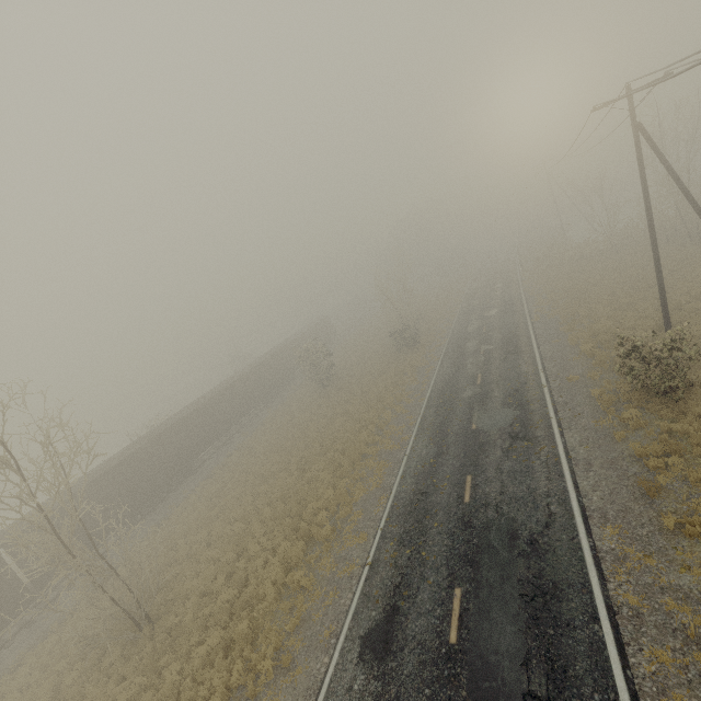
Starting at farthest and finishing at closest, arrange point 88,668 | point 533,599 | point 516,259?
point 516,259, point 88,668, point 533,599

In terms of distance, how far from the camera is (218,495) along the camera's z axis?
24.7 m

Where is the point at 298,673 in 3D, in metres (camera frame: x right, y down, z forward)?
(-1.60, 9.91, 10.77)

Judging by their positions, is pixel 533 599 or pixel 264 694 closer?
pixel 533 599

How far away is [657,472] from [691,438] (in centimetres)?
186

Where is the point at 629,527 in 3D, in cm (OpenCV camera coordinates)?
(825, 524, 1038)

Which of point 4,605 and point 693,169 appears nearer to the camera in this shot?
point 4,605

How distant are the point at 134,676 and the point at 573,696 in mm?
15041

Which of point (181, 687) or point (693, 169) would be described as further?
point (693, 169)

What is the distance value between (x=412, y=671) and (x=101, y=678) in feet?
44.0

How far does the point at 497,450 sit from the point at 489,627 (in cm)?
756

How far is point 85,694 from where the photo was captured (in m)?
13.8

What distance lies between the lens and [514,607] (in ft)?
31.2

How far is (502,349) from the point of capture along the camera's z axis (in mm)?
25766

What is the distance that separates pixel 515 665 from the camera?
8352mm

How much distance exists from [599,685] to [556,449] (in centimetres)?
813

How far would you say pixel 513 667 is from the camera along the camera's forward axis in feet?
27.3

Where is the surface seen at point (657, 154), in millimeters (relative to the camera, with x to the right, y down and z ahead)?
(14258, -9073, 16266)

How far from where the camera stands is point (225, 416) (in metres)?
33.8

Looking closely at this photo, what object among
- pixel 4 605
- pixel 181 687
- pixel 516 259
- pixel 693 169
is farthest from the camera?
pixel 516 259
